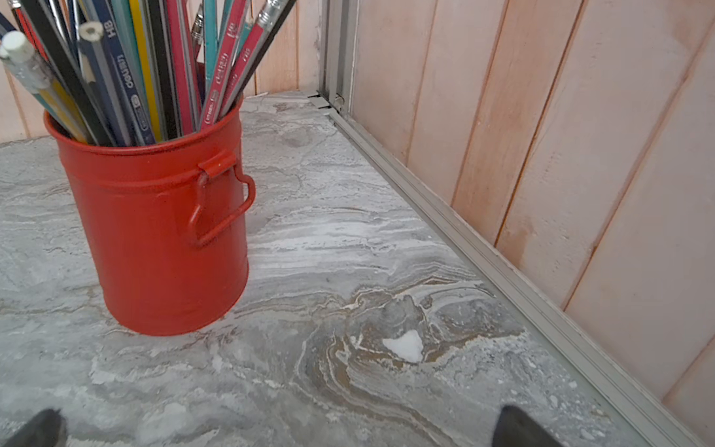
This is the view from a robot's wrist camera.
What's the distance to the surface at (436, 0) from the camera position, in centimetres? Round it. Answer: 37
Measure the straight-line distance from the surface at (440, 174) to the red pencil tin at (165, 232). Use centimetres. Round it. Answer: 29
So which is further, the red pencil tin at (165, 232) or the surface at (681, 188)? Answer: surface at (681, 188)
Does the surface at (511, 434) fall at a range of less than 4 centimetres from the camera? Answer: no
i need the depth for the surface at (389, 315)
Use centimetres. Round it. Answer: 27
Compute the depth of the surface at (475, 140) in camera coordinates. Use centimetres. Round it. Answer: 38
